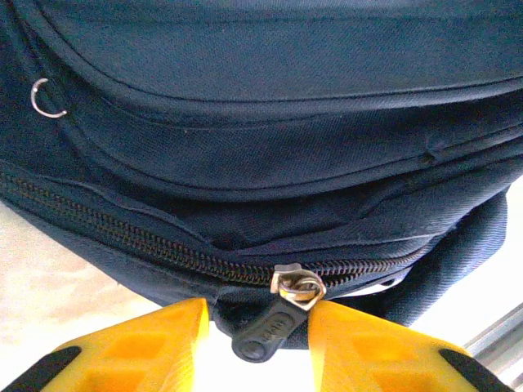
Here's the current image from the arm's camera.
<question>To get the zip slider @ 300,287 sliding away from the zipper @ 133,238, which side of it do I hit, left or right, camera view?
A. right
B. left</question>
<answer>B</answer>
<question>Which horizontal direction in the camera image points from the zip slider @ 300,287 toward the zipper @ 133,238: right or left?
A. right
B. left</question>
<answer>B</answer>
